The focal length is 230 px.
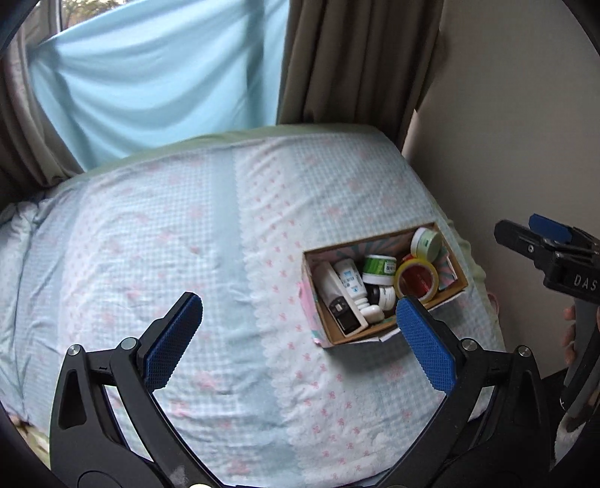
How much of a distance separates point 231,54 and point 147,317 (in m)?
0.944

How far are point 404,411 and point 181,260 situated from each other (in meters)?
0.614

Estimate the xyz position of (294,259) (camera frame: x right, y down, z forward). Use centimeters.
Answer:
(-0.8, 5.3, 52.6)

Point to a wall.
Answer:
(506, 112)

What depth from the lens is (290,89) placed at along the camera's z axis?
2.322 ft

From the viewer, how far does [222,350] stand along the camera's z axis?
0.411 metres

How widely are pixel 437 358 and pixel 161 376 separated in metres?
0.108

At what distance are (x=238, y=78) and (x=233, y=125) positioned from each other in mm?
237

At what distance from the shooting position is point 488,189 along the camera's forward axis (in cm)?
54.0

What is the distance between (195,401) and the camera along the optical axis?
1.123ft

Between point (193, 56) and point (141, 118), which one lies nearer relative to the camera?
point (193, 56)

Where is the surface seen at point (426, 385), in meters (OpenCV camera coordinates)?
(0.275, 0.317, 0.355)

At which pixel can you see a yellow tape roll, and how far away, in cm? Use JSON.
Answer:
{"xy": [416, 279], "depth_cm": 45.0}

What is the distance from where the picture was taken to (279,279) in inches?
19.70

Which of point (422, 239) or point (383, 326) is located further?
point (422, 239)

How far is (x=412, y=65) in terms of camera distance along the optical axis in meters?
0.588

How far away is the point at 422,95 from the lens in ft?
2.216

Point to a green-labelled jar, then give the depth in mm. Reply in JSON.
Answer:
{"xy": [378, 268], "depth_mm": 439}

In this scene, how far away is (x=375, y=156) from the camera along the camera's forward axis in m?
0.733

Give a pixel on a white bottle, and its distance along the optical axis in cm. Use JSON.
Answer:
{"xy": [350, 281], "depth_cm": 44.9}

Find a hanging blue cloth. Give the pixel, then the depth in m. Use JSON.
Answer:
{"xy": [150, 75], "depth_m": 0.610}

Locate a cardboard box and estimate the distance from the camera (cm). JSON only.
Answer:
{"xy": [322, 330], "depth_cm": 36.8}

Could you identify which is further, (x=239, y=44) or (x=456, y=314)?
(x=239, y=44)
